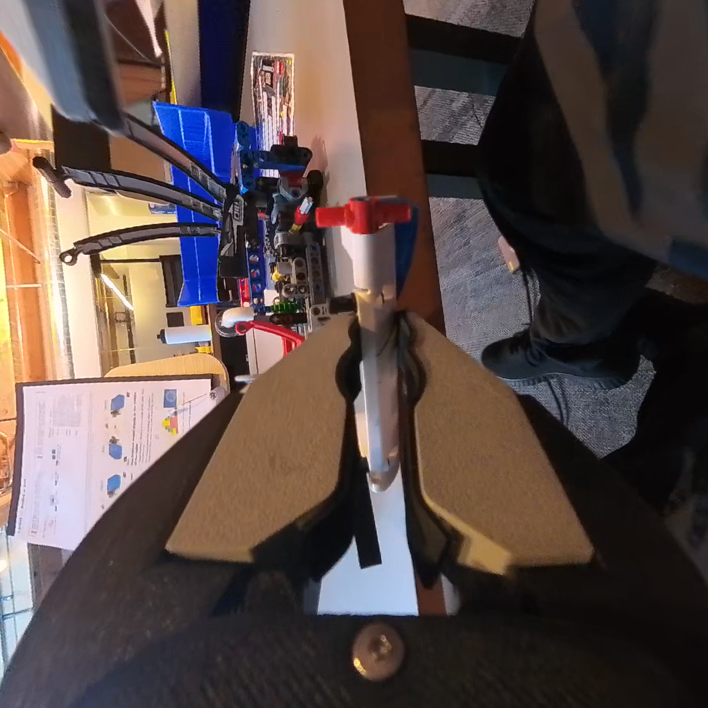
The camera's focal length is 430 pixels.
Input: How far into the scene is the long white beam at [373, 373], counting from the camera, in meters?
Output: approx. 0.131 meters
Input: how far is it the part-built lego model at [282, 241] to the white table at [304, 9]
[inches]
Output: approx. 5.6 inches
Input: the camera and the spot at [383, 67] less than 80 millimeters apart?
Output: no
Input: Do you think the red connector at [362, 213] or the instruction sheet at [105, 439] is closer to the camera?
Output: the red connector
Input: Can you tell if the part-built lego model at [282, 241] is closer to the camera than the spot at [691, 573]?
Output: no
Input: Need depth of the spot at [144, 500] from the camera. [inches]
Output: approx. 2.9 inches
